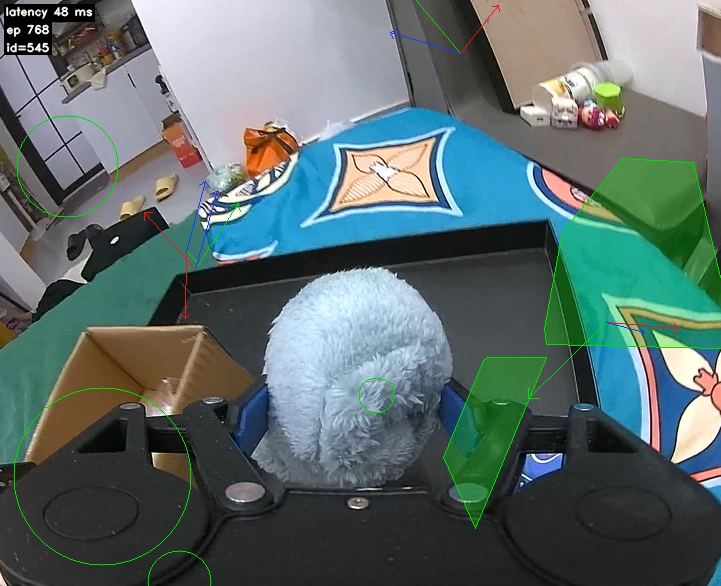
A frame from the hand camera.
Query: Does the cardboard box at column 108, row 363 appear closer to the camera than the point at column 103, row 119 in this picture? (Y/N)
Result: Y
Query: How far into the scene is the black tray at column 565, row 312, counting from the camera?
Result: 10.5 inches
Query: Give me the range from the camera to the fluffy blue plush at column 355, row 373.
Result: 4.6 inches
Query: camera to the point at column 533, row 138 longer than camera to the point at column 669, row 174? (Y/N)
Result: Y
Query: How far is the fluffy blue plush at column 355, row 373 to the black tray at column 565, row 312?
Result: 8.7 inches
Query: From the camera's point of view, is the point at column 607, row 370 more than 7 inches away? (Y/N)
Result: Y
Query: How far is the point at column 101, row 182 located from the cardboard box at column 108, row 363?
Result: 113.3 inches
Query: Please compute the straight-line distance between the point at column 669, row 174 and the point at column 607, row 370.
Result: 14.2 inches
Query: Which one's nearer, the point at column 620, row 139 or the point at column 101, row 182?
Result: the point at column 620, row 139
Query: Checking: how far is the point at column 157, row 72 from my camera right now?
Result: 74.9 inches
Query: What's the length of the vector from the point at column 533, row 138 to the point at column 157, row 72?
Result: 95.0 inches
